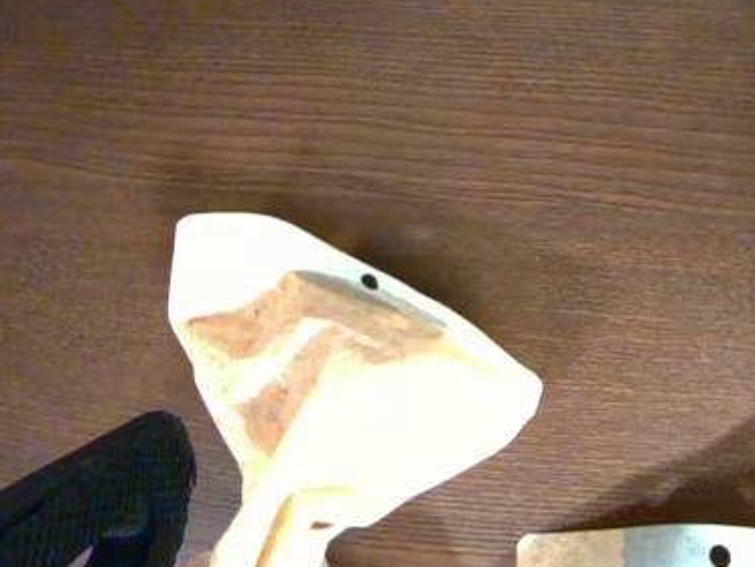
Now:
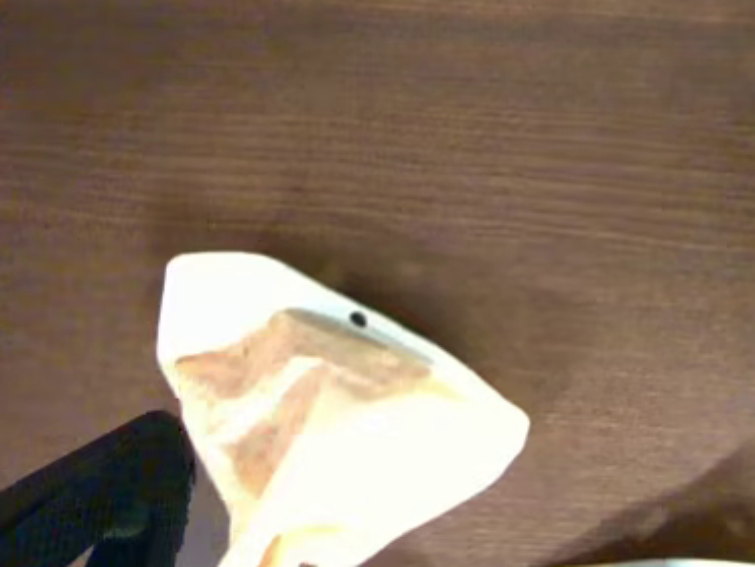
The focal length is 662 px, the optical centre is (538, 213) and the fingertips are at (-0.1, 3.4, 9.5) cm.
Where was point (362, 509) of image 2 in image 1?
[374, 470]
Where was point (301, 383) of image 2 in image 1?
[312, 344]
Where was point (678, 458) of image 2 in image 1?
[693, 424]
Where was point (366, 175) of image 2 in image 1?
[376, 137]
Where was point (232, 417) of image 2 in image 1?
[244, 377]
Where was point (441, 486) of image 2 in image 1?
[451, 449]
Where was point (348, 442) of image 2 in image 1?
[359, 403]
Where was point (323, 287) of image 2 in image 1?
[334, 249]
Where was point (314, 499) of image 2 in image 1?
[325, 459]
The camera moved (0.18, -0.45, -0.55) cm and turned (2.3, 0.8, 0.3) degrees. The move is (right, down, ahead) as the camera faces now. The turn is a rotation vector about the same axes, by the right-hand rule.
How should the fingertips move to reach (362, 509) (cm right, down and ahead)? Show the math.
Same point in image 1: (374, 470)
Lens distortion: small
Corrected for the turn = (374, 470) rotated by (-2.3, -0.8, -0.3) degrees = (363, 503)
Shift in y = 503 - 509 = -6 px, too small to triangulate
Depth: about 23.2 cm
Right of the camera = (x - centre x) * depth / focal length = (362 - 538) * 23.2 / 662 = -6.2 cm
Down from the camera = (y - centre y) * depth / focal length = (509 - 213) * 23.2 / 662 = 10.4 cm
From the fingertips = (right, down, depth) - fingertips = (-6.2, 10.4, 23.2) - (-0.1, 3.4, 9.5) = (-6.1, 7.0, 13.7) cm
Between the fingers? no
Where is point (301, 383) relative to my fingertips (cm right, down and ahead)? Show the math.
Same point in image 1: (312, 344)
Lens distortion: small
Corrected for the turn = (312, 344) rotated by (-2.3, -0.8, -0.3) degrees = (300, 374)
Shift in y = 374 - 383 = -9 px, too small to triangulate
Depth: about 24.0 cm
Right of the camera = (x - centre x) * depth / focal length = (301 - 538) * 24.0 / 662 = -8.6 cm
Down from the camera = (y - centre y) * depth / focal length = (383 - 213) * 24.0 / 662 = 6.2 cm
From the fingertips = (right, down, depth) - fingertips = (-8.6, 6.2, 24.0) - (-0.1, 3.4, 9.5) = (-8.5, 2.8, 14.5) cm
Between the fingers? no
